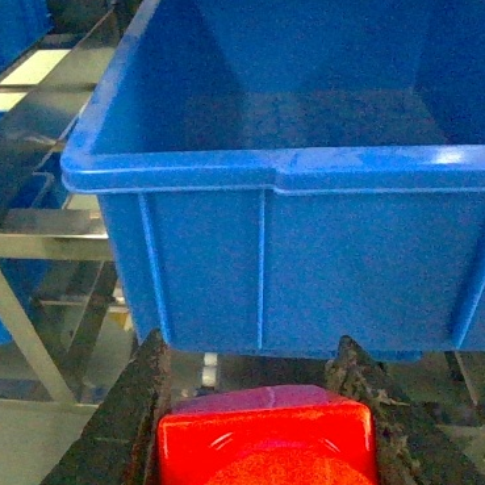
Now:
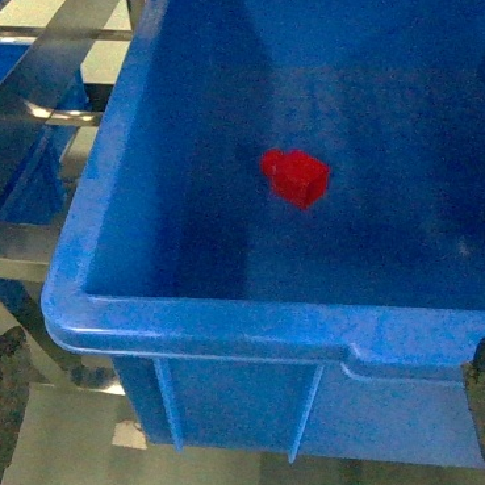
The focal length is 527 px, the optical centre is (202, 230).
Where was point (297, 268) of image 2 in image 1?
hidden
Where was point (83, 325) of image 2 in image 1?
[89, 168]
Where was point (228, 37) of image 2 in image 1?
[203, 69]
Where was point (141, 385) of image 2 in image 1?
[133, 257]
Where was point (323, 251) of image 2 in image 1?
hidden
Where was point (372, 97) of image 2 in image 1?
[327, 110]
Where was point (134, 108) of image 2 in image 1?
[125, 70]
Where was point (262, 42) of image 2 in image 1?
[232, 73]
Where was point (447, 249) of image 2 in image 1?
hidden
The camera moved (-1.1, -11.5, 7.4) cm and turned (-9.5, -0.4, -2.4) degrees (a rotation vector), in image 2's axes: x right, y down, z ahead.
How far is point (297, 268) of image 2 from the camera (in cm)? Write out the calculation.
Match in image 1: hidden, so can't triangulate
Depth ≈ 42.6 cm
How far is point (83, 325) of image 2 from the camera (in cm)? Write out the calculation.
Match in image 1: (89, 168)
Lens distortion: small
Corrected for the turn = (89, 168) rotated by (9.5, 0.4, 2.4) degrees = (94, 72)
Shift in y = 72 − 325 = -253 px
Pixels from centre = 72 − 230 = -158 px
Depth = (focal length × move down − pixels from centre × move ahead) / shift = (527 × (-11.5) − (-158) × 7.4) / (-253) = (-6060.5 − (-1169.2)) / (-253) = -4891.3 / (-253) = 19.3 cm
